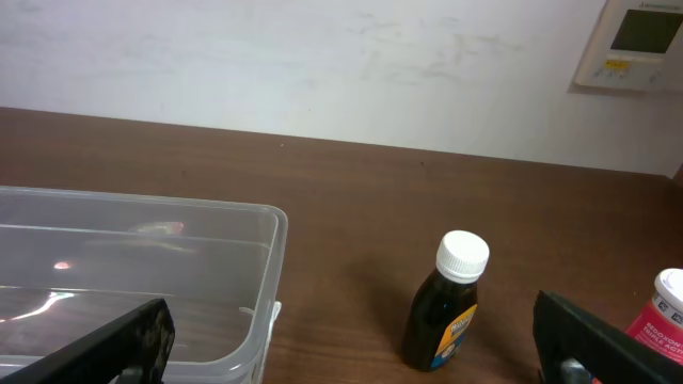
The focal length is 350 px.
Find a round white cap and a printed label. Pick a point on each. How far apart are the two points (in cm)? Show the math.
Round white cap: at (463, 249), depth ≈ 21.3 cm
Printed label: at (454, 334), depth ≈ 24.1 cm
Offset in the image plane ≈ 6.5 cm
Depth offset = 24.1 − 21.3 = 2.8 cm
Straight-line distance = √(offset in the image plane² + depth offset²) = √(6.5² + 2.8²) = 7.1 cm
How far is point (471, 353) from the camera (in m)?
0.28
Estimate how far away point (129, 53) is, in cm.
57.2
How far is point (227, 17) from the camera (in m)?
0.54
